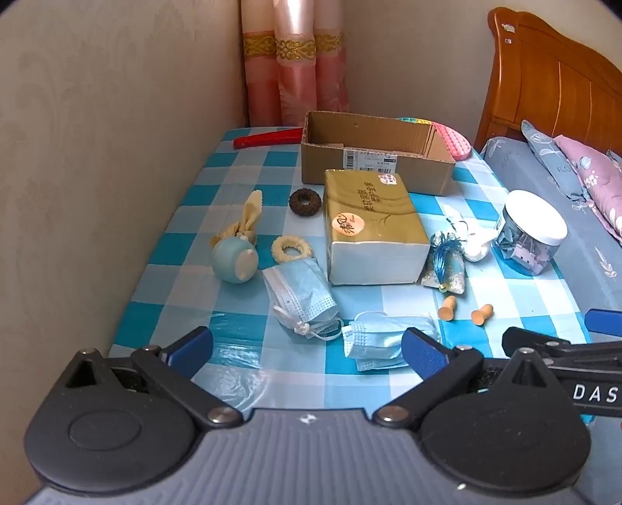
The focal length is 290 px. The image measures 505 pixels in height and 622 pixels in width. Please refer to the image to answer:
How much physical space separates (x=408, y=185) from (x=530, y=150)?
0.983 metres

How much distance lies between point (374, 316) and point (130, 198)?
28.6 cm

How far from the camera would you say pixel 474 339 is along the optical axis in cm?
24.5

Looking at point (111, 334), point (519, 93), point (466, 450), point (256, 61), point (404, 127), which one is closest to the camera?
point (466, 450)

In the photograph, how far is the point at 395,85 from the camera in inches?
41.14

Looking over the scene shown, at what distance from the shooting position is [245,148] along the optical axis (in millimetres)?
516

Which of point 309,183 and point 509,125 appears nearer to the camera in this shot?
point 309,183

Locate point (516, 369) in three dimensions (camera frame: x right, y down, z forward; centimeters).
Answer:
(6.5, 3.4, 6.8)

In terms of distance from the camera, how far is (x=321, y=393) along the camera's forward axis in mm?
218

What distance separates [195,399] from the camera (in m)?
0.065

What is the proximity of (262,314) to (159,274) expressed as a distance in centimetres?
14.0

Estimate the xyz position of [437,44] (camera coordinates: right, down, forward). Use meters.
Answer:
(0.549, -0.913, 0.871)

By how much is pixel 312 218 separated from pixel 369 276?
12.4cm

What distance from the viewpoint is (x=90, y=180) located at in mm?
204

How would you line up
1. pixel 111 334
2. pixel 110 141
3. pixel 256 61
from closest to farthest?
1. pixel 110 141
2. pixel 111 334
3. pixel 256 61

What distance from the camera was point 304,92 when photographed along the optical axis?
57.9 centimetres

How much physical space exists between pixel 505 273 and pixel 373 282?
0.601ft

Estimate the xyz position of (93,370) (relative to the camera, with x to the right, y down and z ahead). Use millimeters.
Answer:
(-72, 37, 73)

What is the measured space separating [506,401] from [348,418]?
1.64 inches

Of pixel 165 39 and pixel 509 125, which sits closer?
pixel 165 39

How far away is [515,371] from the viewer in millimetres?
67

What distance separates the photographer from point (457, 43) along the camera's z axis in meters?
0.843
